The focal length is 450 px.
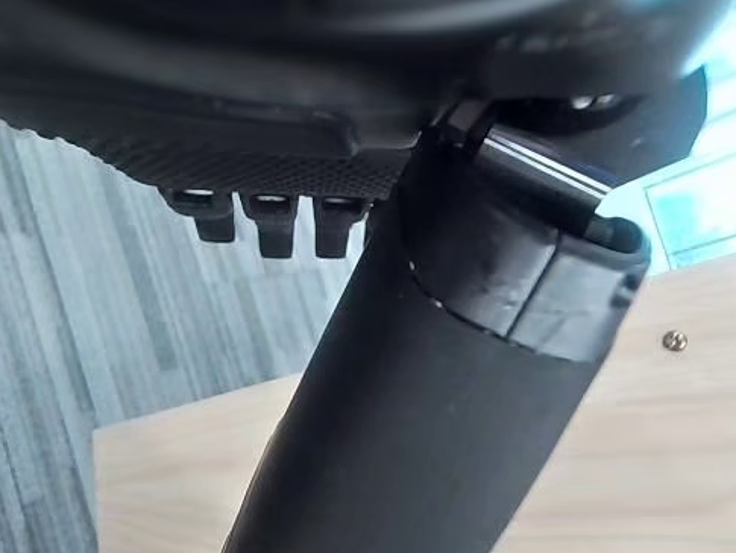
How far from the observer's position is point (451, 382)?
0.151 ft

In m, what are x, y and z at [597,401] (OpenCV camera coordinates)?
(0.098, 0.055, 0.198)

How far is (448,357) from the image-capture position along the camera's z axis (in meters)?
0.046

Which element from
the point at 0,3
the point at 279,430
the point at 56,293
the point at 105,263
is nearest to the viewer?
the point at 0,3

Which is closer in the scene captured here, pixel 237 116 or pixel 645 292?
pixel 237 116

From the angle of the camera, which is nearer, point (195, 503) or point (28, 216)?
point (195, 503)

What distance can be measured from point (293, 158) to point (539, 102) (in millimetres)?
40

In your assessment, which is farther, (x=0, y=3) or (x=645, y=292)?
(x=645, y=292)

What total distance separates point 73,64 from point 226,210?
3.31 inches

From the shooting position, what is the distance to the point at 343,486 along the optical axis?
0.049 metres

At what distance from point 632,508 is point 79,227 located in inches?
29.78

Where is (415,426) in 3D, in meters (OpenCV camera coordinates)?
(0.005, 0.016, 0.047)

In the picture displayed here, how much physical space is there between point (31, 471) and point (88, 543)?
0.376 ft

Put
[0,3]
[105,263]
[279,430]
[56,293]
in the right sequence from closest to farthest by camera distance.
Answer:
[0,3]
[279,430]
[56,293]
[105,263]

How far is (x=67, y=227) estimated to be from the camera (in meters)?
0.665

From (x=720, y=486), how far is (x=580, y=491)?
0.162ft

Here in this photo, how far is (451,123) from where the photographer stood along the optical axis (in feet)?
0.170

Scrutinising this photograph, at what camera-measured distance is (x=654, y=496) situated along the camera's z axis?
180mm

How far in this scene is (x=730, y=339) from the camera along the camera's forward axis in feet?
0.572

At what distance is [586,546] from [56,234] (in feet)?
2.413

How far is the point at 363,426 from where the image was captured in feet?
0.158

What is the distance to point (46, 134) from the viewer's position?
0.061 metres

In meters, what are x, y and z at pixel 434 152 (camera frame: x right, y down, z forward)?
(0.007, -0.013, 0.051)
